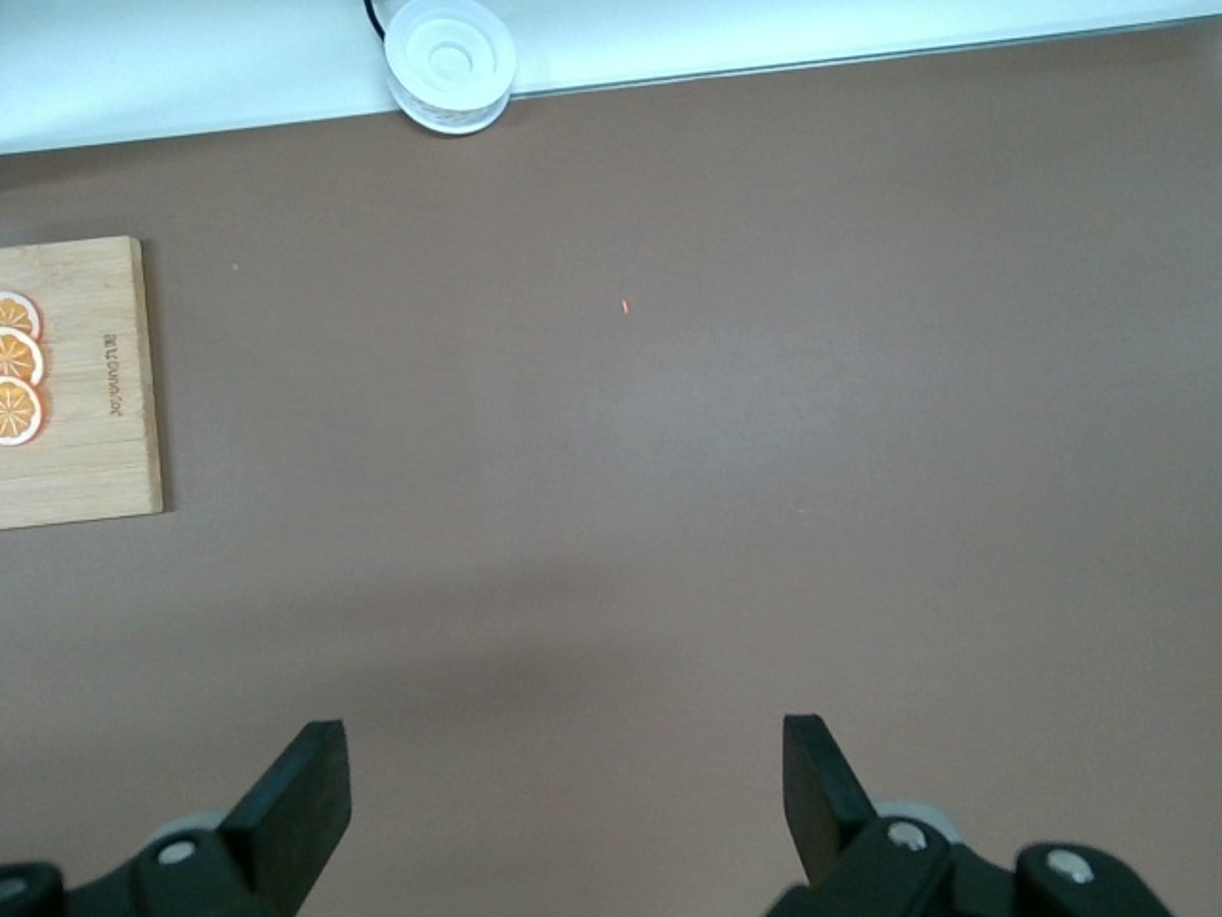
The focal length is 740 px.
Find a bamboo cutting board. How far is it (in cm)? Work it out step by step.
Location: (79, 425)
Edges: (58, 244), (81, 518)
Size in pixels = sqrt((81 - 58)**2 + (518 - 244)**2) = 275 px
Physical size ~ 23.6 cm
Distance from the camera = focal length * physical size / size in pixels = 740 * 23.6 / 275 = 63.5 cm
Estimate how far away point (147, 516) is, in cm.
63.5
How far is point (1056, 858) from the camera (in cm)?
9.7
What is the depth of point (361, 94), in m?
0.65
